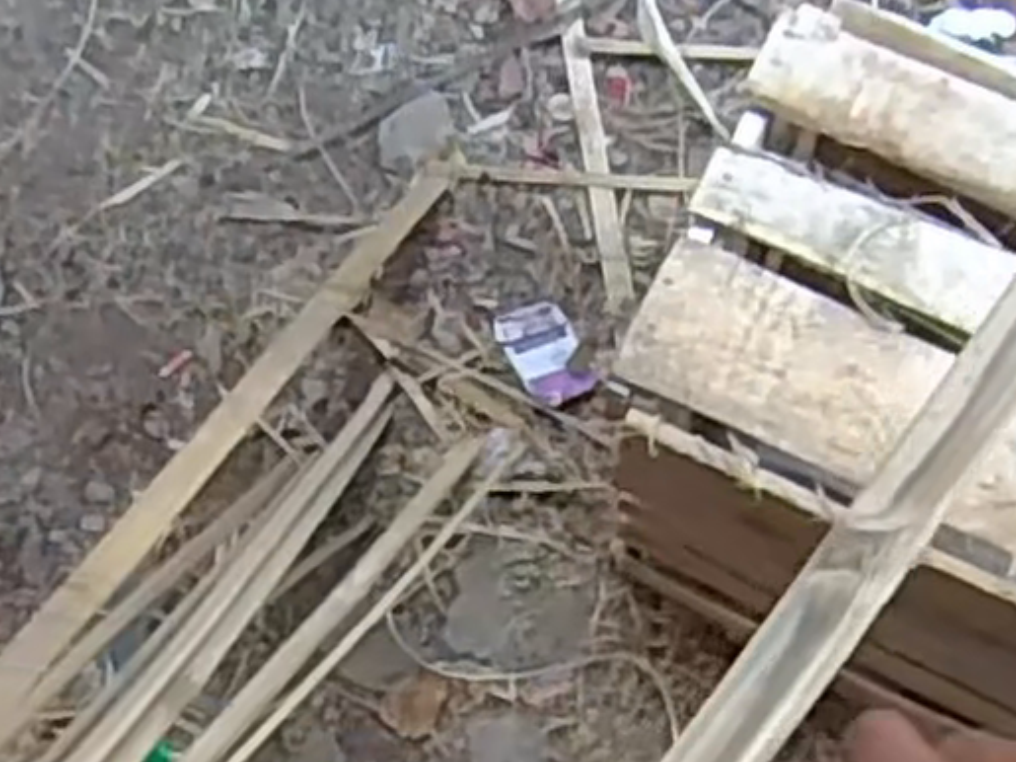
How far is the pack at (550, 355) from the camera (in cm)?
127.4
